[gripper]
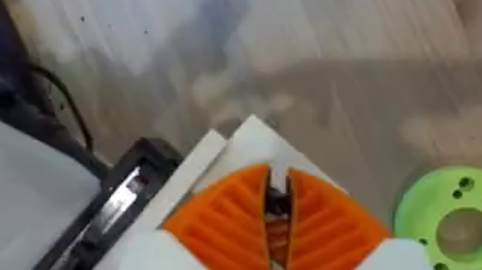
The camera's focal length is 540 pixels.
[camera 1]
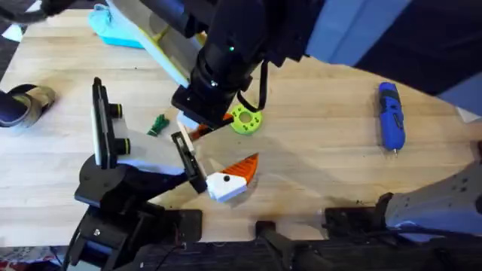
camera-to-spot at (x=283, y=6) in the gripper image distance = 37cm
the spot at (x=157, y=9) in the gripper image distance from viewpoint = 38cm
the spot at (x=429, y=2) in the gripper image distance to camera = 35cm
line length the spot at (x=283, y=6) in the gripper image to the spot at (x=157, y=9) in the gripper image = 9cm
